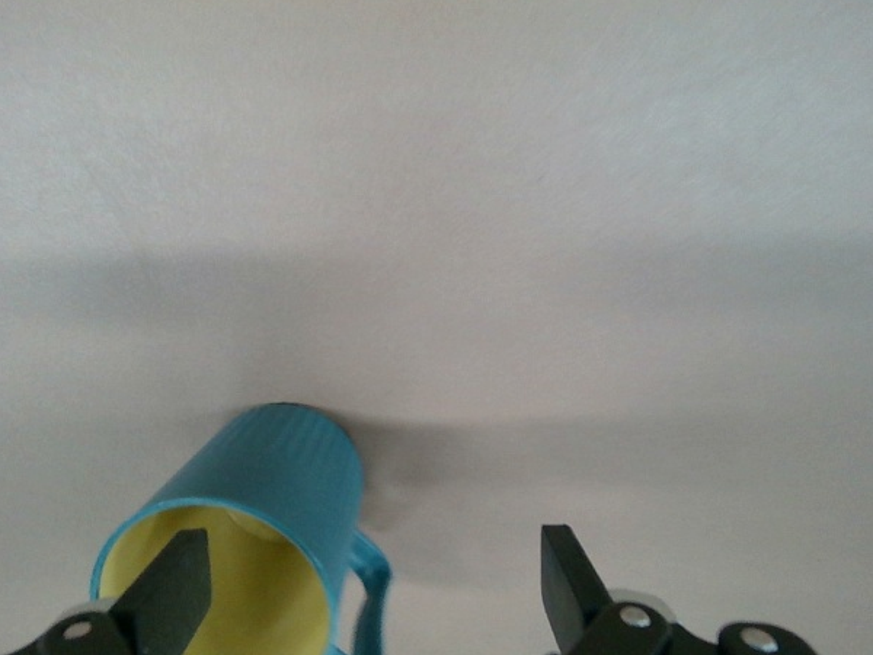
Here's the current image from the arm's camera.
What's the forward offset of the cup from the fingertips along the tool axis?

3.1 cm along the approach axis.

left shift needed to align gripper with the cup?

yes

